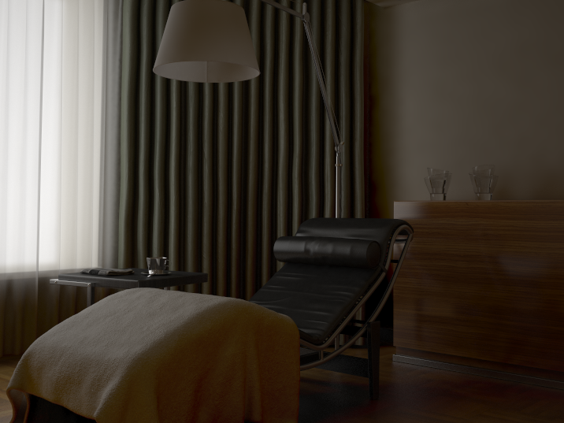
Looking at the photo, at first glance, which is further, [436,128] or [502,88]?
[436,128]

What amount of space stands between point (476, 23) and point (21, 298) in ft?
9.96

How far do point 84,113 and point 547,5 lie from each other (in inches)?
107

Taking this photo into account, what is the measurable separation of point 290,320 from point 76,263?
186cm

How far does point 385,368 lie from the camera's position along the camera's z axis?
376 cm

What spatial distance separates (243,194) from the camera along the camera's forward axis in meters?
4.39

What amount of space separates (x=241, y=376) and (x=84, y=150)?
2208 mm

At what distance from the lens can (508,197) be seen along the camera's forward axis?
3.97m

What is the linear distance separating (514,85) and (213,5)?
1988mm

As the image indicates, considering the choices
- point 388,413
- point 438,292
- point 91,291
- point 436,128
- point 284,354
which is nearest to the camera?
point 284,354

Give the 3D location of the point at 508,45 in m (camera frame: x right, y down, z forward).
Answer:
(1.29, -0.95, 3.96)

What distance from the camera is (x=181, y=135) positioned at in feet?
14.1

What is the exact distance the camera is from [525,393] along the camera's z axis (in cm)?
328

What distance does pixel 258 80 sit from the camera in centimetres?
433

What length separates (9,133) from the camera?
374cm

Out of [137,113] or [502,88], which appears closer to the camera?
[502,88]

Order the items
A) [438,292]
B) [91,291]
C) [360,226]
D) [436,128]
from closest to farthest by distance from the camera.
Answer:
[91,291]
[360,226]
[438,292]
[436,128]

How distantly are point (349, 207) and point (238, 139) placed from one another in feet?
2.66

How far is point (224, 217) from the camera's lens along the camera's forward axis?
428cm

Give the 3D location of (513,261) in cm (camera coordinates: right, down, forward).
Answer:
(115, 25, 350)

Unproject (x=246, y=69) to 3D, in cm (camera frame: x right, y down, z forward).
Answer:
(-16, -63, 305)

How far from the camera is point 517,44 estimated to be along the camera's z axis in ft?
12.9
